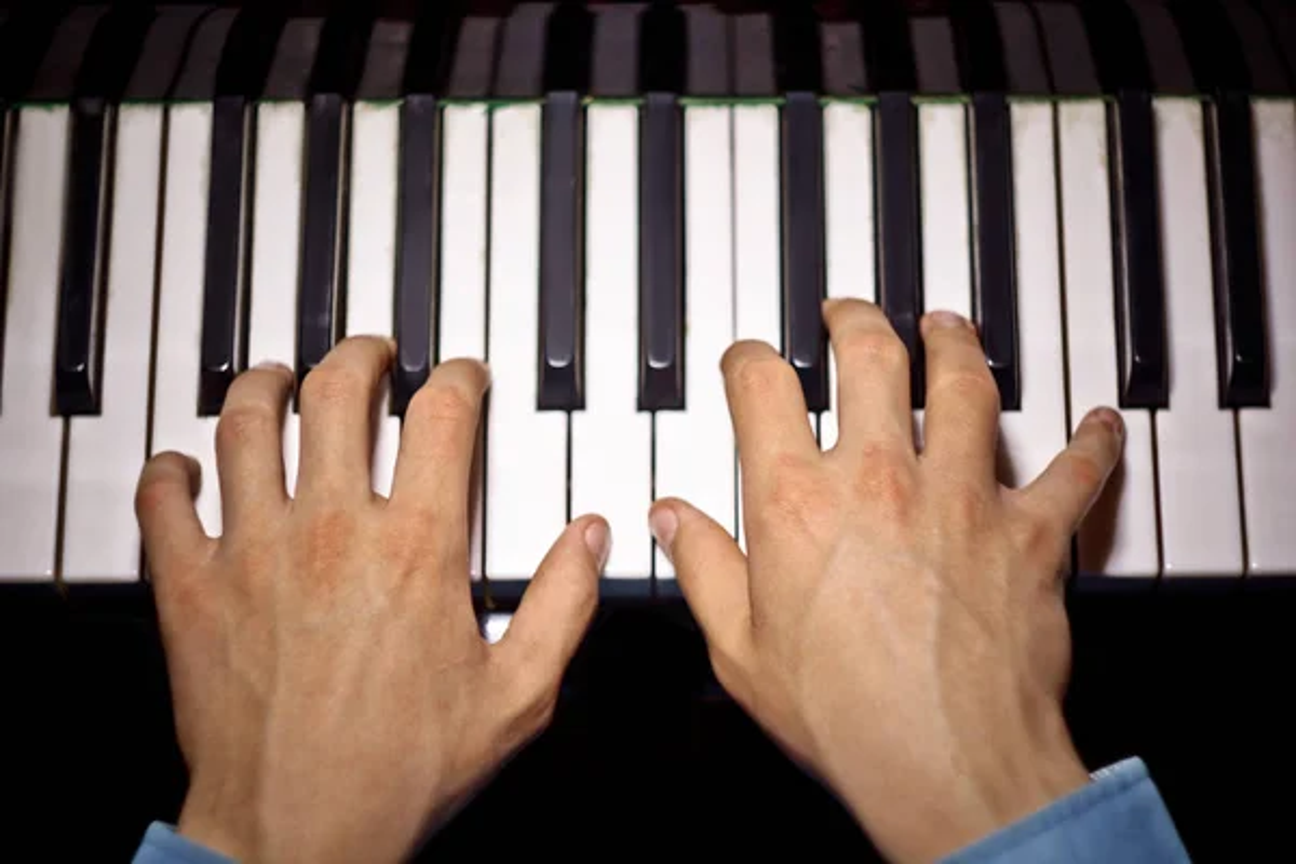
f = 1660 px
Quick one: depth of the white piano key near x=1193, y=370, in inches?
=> 19.5 inches
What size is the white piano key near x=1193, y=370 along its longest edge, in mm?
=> 140 millimeters
